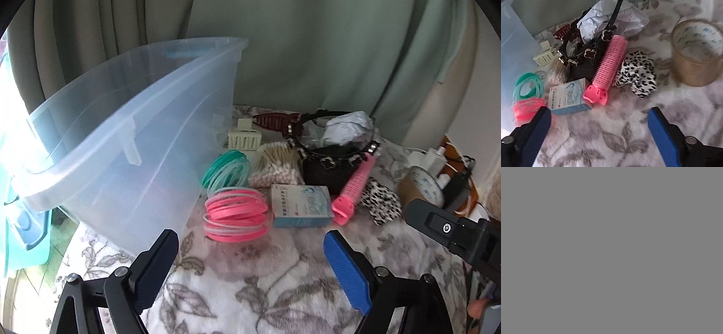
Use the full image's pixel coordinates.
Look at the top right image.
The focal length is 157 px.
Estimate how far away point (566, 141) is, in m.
0.20
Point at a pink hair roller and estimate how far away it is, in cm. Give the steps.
Pixel: (608, 64)
Opposite edges: (592, 104), (619, 35)
Span in pixels = sqrt((619 - 592)**2 + (104 - 35)**2) = 74 px
Physical span ~ 10.4 cm
Depth = focal length * physical span / span in pixels = 157 * 10.4 / 74 = 22.1 cm
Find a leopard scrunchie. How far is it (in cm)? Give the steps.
Pixel: (637, 76)
Opposite edges: (632, 91), (646, 54)
Span in pixels = sqrt((646 - 632)**2 + (91 - 54)**2) = 40 px
Physical span ~ 5.6 cm
Depth = focal length * physical span / span in pixels = 157 * 5.6 / 40 = 22.0 cm
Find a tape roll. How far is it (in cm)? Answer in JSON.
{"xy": [698, 51], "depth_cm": 20.2}
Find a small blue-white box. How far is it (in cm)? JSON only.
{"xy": [569, 96], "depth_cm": 22.6}
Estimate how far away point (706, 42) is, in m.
0.20
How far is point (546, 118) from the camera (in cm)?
10.1
